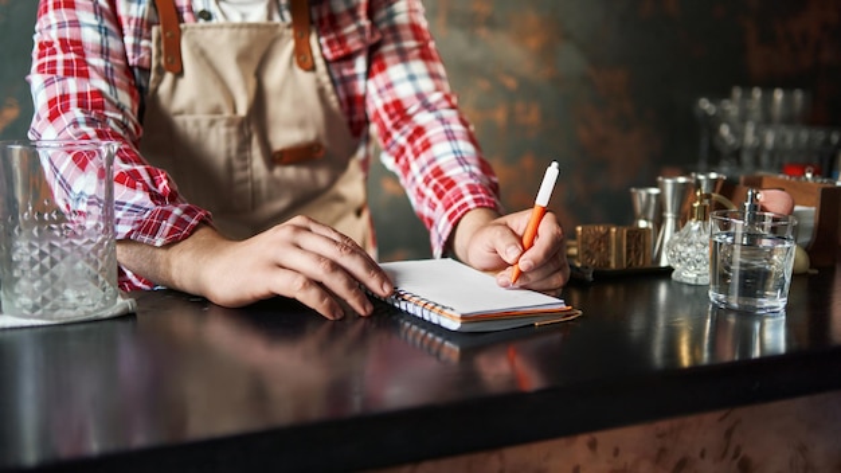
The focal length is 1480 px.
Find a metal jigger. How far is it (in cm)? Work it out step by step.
Pixel: (669, 212)
Opposite edges: (660, 265), (677, 176)
Span in the image = √((677 − 660)² + (265 − 176)²) = 91 px
True span ≈ 9.8 cm
Depth = focal length × true span ÷ span in the image = 1480 × 9.8 ÷ 91 = 159.4 cm
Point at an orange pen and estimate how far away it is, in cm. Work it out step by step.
Pixel: (538, 212)
Opposite edges: (512, 284), (556, 161)
Span in the image = √((556 − 512)² + (284 − 161)²) = 131 px
True span ≈ 12.4 cm
Depth = focal length × true span ÷ span in the image = 1480 × 12.4 ÷ 131 = 140.1 cm
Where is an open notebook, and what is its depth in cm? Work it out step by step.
Pixel: (468, 297)
Opposite edges: (382, 266), (577, 316)
Span in the image = √((577 − 382)² + (316 − 266)²) = 201 px
True span ≈ 18.3 cm
Depth = focal length × true span ÷ span in the image = 1480 × 18.3 ÷ 201 = 134.7 cm
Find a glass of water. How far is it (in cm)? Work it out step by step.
Pixel: (751, 260)
Opposite edges: (750, 311), (751, 211)
Span in the image = √((751 − 750)² + (311 − 211)²) = 100 px
True span ≈ 9.4 cm
Depth = focal length × true span ÷ span in the image = 1480 × 9.4 ÷ 100 = 139.1 cm
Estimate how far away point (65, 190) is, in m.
1.347
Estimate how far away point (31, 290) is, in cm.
130.8
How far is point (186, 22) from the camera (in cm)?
179.3
